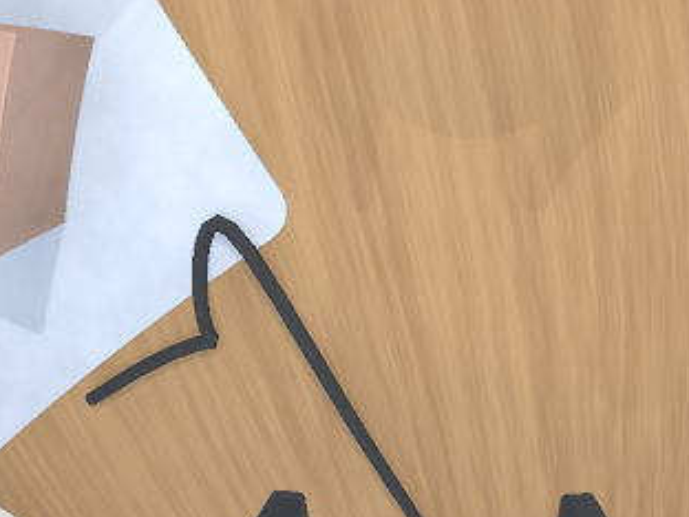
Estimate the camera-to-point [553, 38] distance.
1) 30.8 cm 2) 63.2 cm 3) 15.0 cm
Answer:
3
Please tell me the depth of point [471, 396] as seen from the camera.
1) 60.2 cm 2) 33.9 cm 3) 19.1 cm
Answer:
3
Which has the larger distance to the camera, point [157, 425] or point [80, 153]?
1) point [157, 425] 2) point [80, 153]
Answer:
1
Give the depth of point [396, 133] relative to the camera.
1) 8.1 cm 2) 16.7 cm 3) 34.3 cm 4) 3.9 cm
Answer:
2
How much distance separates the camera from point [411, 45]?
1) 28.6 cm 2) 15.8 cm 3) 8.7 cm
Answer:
2
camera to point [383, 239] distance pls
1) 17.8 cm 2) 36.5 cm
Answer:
1
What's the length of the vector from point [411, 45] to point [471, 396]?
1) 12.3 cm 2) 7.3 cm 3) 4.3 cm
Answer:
1
